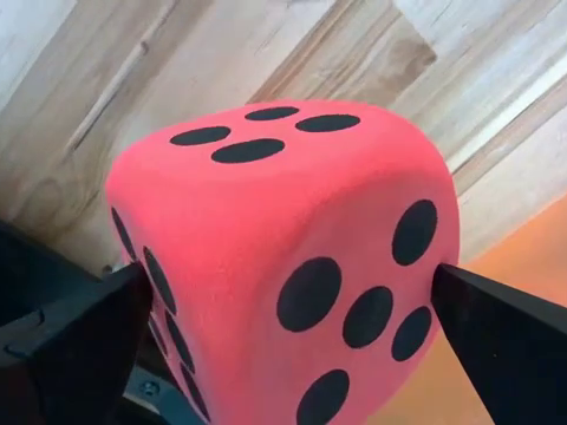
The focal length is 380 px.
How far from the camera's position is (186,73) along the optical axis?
0.126 m

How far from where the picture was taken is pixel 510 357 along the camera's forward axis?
0.262 feet

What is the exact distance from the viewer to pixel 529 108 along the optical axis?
0.140m

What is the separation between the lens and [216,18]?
0.118m

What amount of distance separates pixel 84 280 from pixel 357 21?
131mm

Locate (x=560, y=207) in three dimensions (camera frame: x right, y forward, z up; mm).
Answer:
(111, 161, 2)

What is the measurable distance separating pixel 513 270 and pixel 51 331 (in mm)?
181

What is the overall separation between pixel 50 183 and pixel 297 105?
0.099 metres

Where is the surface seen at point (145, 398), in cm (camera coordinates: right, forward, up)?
(-6.3, 16.9, -8.5)

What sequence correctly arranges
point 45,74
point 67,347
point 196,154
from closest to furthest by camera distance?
point 67,347, point 196,154, point 45,74

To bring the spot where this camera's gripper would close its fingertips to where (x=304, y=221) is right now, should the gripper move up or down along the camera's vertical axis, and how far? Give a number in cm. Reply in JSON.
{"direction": "up", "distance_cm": 1.8}

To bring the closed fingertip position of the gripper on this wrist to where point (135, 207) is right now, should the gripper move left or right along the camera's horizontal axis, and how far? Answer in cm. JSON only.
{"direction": "left", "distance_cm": 3.5}

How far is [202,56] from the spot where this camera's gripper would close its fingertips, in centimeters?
7.8

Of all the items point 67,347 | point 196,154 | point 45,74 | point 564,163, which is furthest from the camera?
point 564,163

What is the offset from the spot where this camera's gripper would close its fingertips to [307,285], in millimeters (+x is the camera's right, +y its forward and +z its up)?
(2, -35, 6)

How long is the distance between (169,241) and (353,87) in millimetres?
90

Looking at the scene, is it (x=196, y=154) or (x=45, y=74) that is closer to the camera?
(x=196, y=154)

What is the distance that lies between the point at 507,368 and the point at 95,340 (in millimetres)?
84

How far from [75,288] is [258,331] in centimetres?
10.2

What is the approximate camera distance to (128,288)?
88 millimetres

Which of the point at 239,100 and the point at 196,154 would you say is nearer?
the point at 196,154

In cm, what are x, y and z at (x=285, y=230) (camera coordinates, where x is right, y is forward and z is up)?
(0.0, 6.8, -0.3)

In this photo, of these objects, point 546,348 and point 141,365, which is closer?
point 546,348

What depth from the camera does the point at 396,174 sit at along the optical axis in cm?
8.1

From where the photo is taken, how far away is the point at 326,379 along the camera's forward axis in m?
0.089

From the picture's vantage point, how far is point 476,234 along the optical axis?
0.165m

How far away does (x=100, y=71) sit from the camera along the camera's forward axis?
12.3 cm
